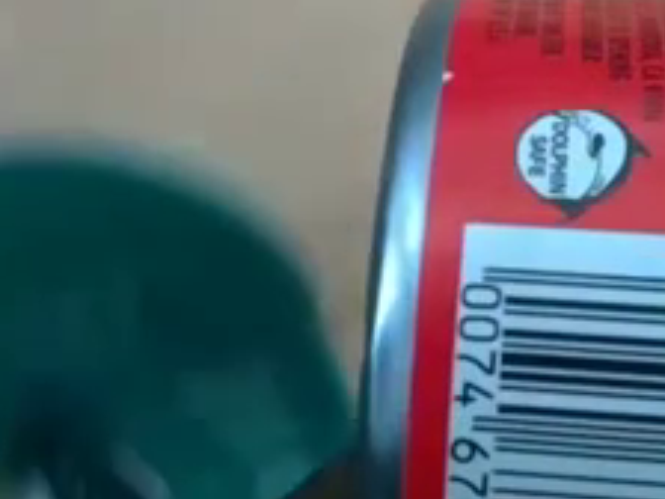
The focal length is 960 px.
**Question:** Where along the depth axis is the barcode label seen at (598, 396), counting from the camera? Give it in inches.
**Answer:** 2.6 inches

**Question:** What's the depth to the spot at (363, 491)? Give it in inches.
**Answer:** 2.8 inches

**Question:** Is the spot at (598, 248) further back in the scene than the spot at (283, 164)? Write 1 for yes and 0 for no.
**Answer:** 0

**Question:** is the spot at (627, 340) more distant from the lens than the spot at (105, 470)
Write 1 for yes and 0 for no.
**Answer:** 0

